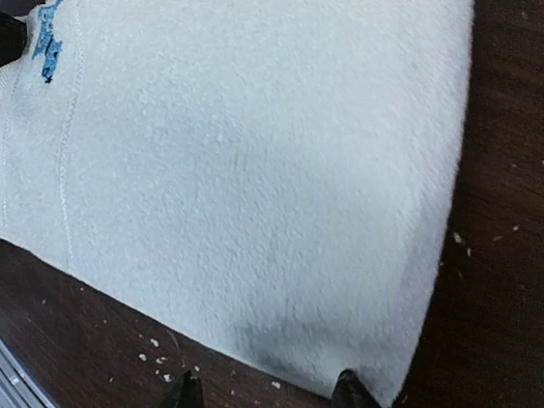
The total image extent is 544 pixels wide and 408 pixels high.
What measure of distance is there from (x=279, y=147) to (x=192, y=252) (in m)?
0.047

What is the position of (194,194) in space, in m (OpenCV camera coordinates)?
(-0.026, -0.003, 0.115)

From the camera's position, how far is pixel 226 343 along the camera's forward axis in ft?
0.385

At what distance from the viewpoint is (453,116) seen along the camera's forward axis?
0.083m

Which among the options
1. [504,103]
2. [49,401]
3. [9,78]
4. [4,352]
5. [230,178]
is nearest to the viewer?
[504,103]

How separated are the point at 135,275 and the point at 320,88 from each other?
100 mm

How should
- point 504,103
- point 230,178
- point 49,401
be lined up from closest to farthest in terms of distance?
point 504,103
point 230,178
point 49,401

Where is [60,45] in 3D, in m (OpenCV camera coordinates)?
(-0.104, -0.078, 0.139)

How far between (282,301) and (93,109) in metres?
0.109

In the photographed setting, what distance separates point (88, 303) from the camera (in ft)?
0.498

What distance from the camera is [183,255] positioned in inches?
4.73

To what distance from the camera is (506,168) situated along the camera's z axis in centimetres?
7.9

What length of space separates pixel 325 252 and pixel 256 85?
0.175 ft

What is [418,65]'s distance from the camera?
84 mm

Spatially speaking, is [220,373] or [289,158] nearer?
[289,158]

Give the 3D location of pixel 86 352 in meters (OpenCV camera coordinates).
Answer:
(-0.099, 0.080, 0.159)

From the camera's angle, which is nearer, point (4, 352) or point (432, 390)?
point (432, 390)

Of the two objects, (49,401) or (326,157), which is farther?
(49,401)

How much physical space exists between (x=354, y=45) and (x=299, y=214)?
2.00 inches

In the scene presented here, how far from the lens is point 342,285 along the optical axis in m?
0.097

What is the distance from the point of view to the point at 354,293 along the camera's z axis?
3.77 inches

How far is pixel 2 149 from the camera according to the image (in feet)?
0.562

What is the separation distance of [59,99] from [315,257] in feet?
0.453
